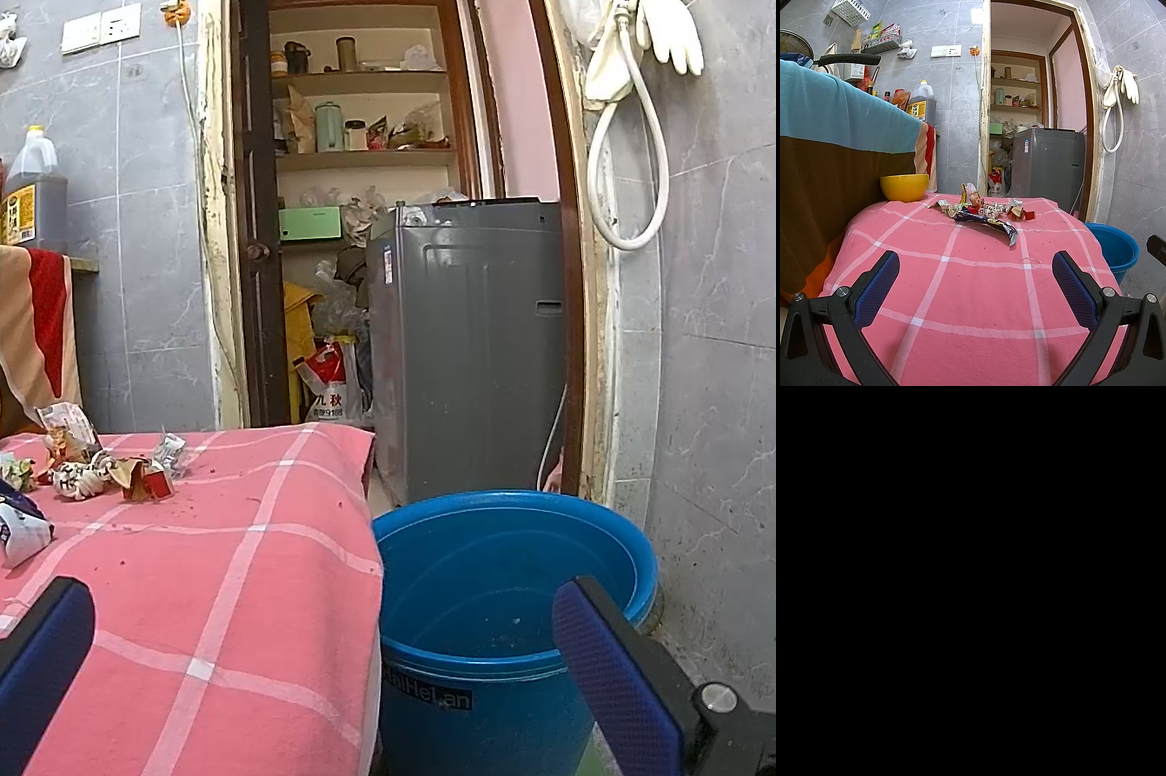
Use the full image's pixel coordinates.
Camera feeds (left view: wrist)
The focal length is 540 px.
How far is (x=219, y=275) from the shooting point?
869mm

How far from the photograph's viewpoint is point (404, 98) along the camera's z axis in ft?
6.850

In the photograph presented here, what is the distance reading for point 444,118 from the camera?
210.4 cm

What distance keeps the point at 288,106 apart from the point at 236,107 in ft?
3.923

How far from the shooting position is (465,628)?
0.527 m

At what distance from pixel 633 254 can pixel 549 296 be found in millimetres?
400

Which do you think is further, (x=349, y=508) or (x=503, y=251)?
(x=503, y=251)

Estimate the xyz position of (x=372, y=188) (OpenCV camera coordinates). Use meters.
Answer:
(-0.048, -0.828, 2.113)

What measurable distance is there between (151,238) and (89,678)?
832mm

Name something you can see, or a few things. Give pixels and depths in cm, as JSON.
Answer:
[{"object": "blue bucket", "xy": [466, 715], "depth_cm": 29.9}]

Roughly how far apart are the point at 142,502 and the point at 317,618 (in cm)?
16.6

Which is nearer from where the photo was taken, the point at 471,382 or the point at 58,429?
the point at 58,429

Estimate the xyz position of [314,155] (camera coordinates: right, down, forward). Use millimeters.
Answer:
(-270, -949, 2006)

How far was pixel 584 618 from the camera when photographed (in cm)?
9.5

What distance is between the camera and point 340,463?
0.415 m

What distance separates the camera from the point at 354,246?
6.029 feet

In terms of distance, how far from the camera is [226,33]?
824mm

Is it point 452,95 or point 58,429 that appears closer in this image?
point 58,429
